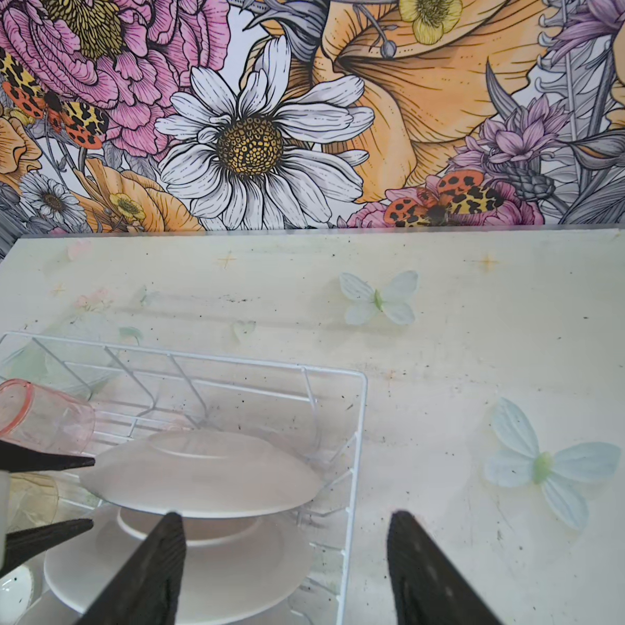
Do you agree or disagree: the gripper isn't to the left of the pink tumbler in the wrist camera image.
agree
If the pink tumbler were reflected across the gripper in the camera view, which side of the gripper would it end up on, right or left?
right
Which half of the photo should I crop off to keep the part of the dish rack near (151,391), right or left?
right
